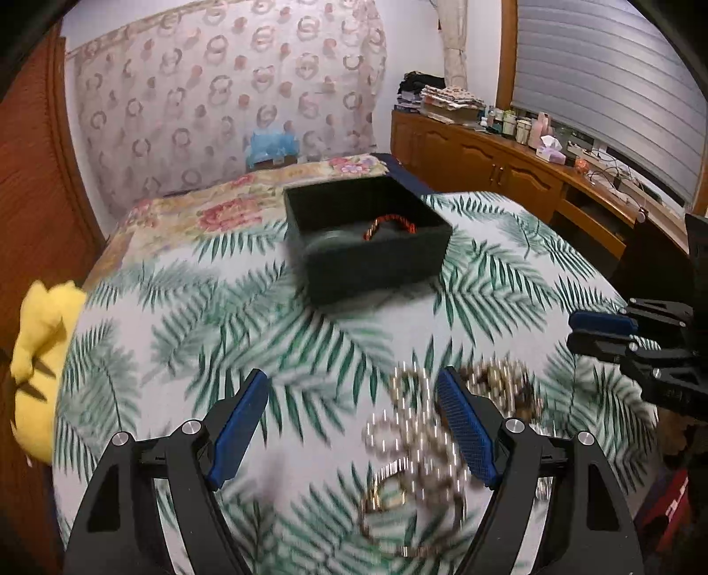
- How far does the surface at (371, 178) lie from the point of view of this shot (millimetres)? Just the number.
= 292
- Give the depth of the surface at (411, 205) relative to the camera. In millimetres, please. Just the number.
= 272
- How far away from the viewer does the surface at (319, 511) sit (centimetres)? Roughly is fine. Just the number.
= 12
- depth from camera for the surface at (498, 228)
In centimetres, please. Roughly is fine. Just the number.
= 33
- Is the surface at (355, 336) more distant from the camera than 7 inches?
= yep
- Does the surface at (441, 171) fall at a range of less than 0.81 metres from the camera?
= nope
